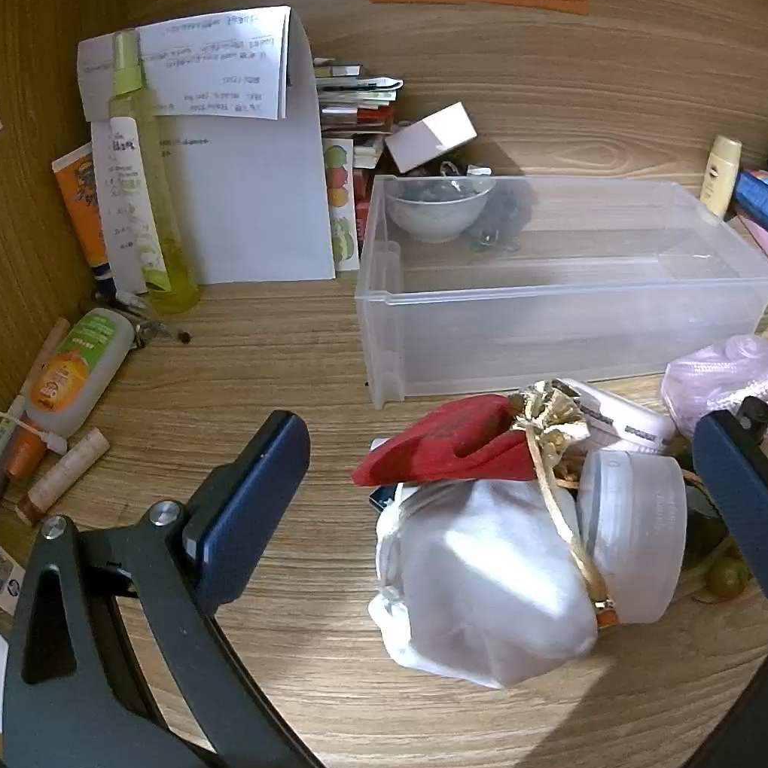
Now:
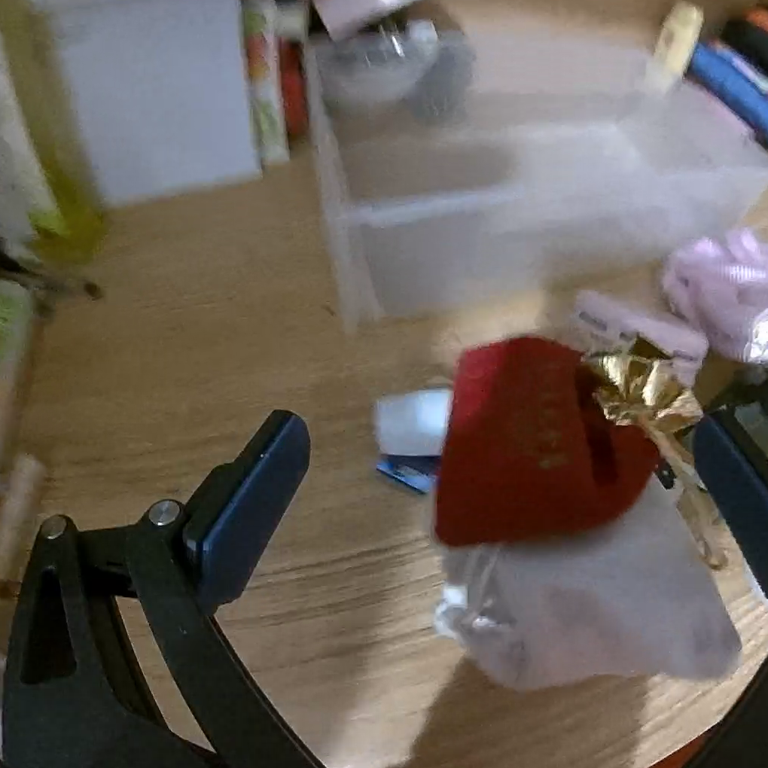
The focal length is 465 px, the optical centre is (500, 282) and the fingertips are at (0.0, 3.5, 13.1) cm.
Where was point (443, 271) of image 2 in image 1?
[466, 361]
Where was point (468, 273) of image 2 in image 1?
[489, 367]
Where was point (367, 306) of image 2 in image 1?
[395, 380]
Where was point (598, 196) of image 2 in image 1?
[613, 300]
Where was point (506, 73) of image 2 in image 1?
[558, 213]
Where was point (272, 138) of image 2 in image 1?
[347, 251]
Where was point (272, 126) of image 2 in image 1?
[348, 242]
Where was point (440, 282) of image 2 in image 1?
[461, 371]
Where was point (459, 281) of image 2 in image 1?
[480, 373]
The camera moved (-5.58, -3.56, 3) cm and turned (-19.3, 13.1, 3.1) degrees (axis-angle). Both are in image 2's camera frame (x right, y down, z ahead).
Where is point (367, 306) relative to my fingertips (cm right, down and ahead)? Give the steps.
Match in image 1: (395, 380)
Lens distortion: small
Without the rotation = (395, 380) rotated by (19.3, -13.1, -3.1) degrees = (279, 231)
Parallax in x = 279 - 367 = -88 px
Pixels from centre = 279 - 500 = -221 px
Depth = (focal length * move right - pixels from centre * move ahead) / parallax = (465 * (-5.58) - (-221) * 3) / (-88) = (-2594.7 - (-663)) / (-88) = -1931.7 / (-88) = 22.0 cm
Right of the camera ≈ -6.5 cm
Down from the camera ≈ 1.1 cm
From the fingertips = (right, down, depth) - fingertips = (-6.5, 1.1, 22.0) - (0.0, 3.5, 13.1) = (-6.5, -2.4, 8.9) cm
Between the fingers? no
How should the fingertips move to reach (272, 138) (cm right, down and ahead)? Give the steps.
Match in image 1: (347, 251)
Lens distortion: too large to triangulate
Depth by eye ≈ 28.0 cm
Right of the camera ≈ -15.7 cm
Down from the camera ≈ -9.9 cm
From the fingertips = (right, down, depth) - fingertips = (-15.7, -9.9, 28.0) - (0.0, 3.5, 13.1) = (-15.7, -13.4, 14.9) cm
Between the fingers? no
